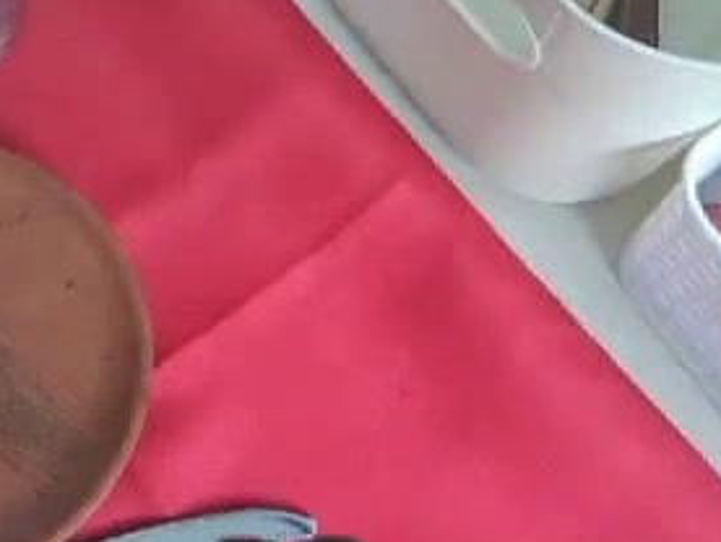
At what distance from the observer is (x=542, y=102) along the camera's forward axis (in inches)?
14.83

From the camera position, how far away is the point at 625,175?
1.391 feet

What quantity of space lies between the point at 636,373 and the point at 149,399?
0.167 metres

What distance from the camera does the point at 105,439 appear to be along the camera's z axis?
0.406m

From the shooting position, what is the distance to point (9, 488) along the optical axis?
40.1 cm

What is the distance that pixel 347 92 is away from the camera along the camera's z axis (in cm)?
45.0

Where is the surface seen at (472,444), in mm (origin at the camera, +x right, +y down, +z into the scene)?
(37, 57, 426)

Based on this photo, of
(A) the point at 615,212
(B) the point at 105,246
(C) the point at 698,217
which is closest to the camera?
(C) the point at 698,217

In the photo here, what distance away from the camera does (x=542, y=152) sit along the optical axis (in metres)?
0.411

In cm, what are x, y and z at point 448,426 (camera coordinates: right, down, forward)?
(2.9, 5.1, 42.7)

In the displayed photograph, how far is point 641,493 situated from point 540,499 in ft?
0.107

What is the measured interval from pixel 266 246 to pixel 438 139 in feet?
0.249

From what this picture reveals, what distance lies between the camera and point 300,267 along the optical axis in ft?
1.428

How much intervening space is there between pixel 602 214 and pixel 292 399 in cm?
13.0

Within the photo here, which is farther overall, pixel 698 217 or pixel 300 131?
pixel 300 131

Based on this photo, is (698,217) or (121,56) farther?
(121,56)

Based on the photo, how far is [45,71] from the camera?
445 mm

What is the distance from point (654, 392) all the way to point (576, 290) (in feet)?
0.142

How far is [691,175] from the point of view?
1.237 ft

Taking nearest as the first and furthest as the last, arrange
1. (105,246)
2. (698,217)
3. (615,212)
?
1. (698,217)
2. (105,246)
3. (615,212)

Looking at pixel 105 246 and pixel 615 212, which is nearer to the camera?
pixel 105 246

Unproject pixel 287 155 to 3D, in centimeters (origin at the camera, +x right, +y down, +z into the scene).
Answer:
(-2.5, -4.0, 44.4)

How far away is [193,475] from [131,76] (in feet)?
0.463
